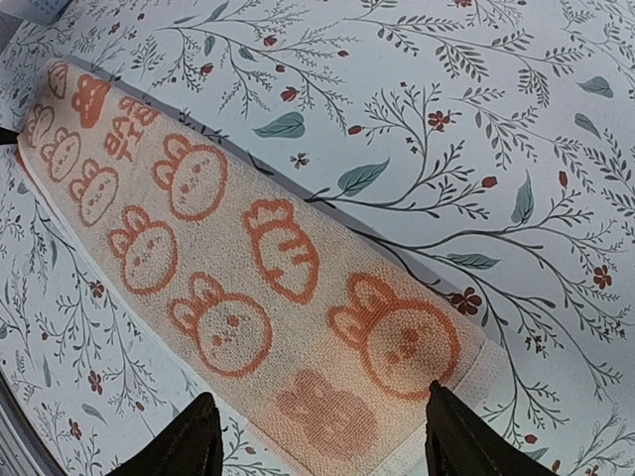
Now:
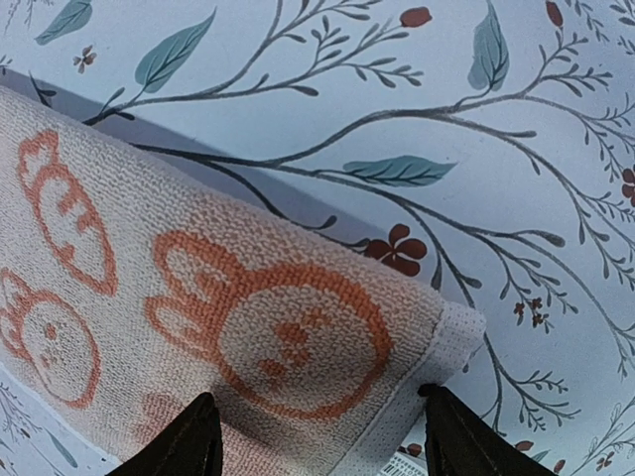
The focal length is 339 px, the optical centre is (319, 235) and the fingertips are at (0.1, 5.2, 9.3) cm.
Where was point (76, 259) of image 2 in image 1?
[283, 279]
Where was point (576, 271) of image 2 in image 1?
[563, 323]
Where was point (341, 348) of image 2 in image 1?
[433, 348]
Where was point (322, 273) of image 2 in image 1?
[432, 307]
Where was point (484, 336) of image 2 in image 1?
[508, 354]
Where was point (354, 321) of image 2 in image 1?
[443, 333]
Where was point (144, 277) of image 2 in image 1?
[336, 294]
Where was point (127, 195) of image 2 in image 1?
[341, 250]
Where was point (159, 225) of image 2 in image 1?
[356, 268]
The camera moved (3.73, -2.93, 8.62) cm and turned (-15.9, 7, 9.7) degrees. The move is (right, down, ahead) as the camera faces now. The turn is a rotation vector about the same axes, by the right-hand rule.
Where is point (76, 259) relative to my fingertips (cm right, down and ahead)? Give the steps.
Match in image 1: (283, 279)
Lens distortion: too large to triangulate
Estimated depth ≈ 9.1 cm
Right of the camera ≈ -8.0 cm
Down from the camera ≈ 0.8 cm
Offset = (right, down, depth) − fingertips = (-8.0, 0.8, 9.1) − (0.1, 5.2, 9.3) = (-8.1, -4.4, -0.2) cm
Is that point where the fingertips would close? no
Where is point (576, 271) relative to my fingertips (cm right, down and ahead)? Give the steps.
Match in image 1: (563, 323)
Lens distortion: too large to triangulate
Estimated depth ≈ 8.6 cm
Right of the camera ≈ 8.2 cm
Down from the camera ≈ 1.1 cm
Offset = (right, down, depth) − fingertips = (8.2, 1.1, 8.6) − (0.1, 5.2, 9.3) = (8.1, -4.1, -0.7) cm
Is that point where the fingertips would close? no
